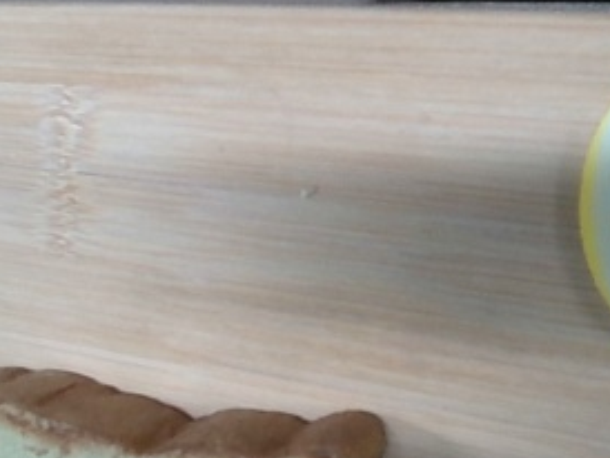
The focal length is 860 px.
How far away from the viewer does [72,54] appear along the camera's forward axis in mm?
181

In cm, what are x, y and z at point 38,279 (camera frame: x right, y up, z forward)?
(-5.9, -1.1, 19.2)

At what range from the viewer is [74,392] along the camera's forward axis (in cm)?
18.5

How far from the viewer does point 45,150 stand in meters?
0.187

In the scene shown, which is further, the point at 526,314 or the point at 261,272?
the point at 261,272

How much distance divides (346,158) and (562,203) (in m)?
0.040

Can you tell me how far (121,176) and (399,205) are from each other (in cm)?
6.1

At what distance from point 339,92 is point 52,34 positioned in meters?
0.067

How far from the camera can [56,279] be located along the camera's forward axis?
0.190 metres

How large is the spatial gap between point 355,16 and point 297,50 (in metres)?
0.013

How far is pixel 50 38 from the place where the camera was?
0.600 ft

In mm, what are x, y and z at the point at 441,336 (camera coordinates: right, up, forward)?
(25, -19, 156)

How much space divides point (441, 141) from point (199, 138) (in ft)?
0.162

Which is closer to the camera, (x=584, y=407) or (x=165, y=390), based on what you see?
(x=584, y=407)

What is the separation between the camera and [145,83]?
0.573 ft

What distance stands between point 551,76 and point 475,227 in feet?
0.094

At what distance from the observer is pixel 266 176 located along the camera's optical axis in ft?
0.546

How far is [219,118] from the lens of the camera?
0.554 ft

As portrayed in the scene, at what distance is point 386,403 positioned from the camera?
0.531ft

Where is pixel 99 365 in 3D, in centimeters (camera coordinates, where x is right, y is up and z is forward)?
(-4.5, -3.0, 18.9)
